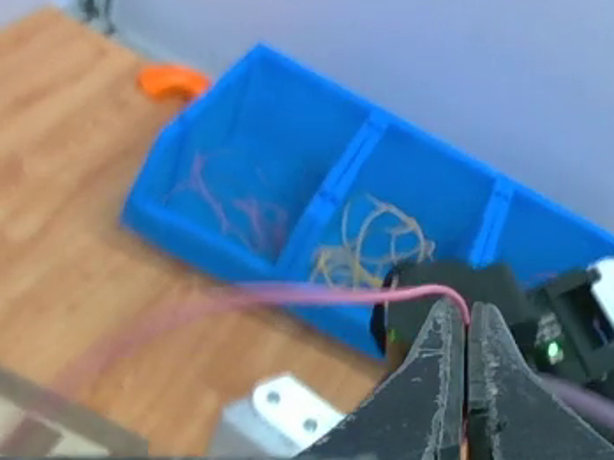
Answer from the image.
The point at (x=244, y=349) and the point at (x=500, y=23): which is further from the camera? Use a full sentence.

Of the point at (x=244, y=349) and the point at (x=500, y=23), the more remote from the camera is the point at (x=500, y=23).

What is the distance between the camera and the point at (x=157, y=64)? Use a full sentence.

The distance between the lens and the point at (x=157, y=64) is 0.999 m.

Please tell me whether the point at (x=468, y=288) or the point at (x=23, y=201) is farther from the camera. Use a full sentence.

Between the point at (x=468, y=288) and the point at (x=23, y=201), the greater distance from the camera belongs to the point at (x=23, y=201).

